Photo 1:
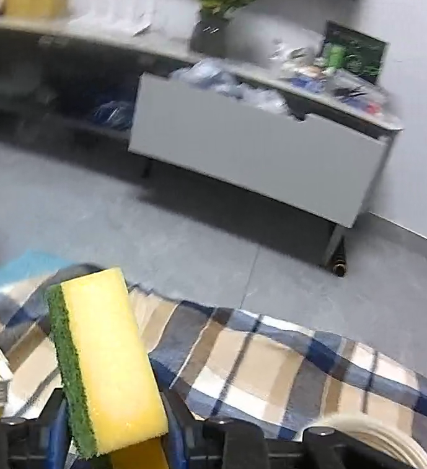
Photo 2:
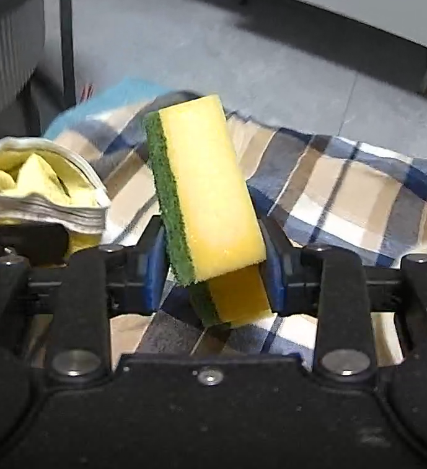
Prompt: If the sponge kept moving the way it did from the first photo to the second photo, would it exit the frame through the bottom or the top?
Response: The top.

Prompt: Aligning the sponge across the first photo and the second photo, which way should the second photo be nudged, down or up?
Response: Down.

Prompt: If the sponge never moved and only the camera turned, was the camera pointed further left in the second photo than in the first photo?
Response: Yes.

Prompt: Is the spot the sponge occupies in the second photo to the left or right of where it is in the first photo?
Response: Right.

